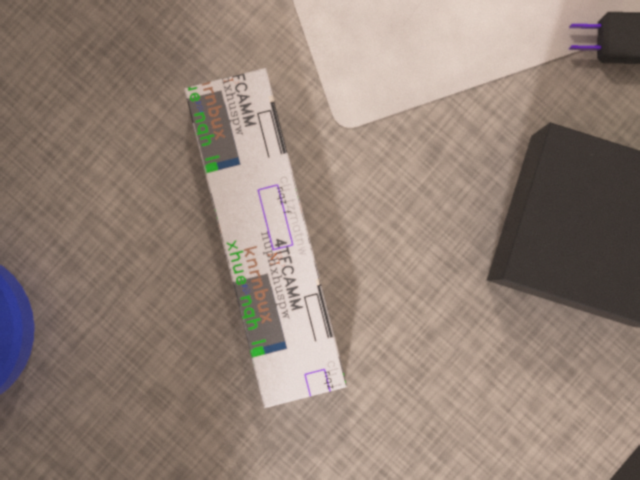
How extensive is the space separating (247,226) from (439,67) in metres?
0.151

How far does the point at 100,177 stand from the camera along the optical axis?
66.6 centimetres

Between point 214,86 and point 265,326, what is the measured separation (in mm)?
136

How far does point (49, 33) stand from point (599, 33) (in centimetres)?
32.3

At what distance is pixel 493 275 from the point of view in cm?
64.3

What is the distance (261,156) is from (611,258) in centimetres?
19.8

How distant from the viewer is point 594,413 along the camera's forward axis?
26.07 inches

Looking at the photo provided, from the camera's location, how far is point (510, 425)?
661mm

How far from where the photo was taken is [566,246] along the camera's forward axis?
0.612 meters

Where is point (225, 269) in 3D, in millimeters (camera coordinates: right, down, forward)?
(-55, 17, 664)

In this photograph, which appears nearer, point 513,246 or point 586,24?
point 513,246

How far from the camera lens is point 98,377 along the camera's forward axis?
0.661m

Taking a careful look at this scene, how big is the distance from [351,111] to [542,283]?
15.2 centimetres

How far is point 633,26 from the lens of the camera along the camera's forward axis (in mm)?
651

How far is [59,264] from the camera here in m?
0.664

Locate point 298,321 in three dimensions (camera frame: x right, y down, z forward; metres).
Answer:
(-0.012, 0.045, 0.624)

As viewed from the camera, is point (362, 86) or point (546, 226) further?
point (362, 86)

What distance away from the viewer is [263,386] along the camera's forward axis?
2.042ft

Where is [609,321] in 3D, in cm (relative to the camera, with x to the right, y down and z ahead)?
(17.0, 4.8, 66.5)

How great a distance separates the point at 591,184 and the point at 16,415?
0.352m

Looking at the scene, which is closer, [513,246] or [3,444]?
[513,246]
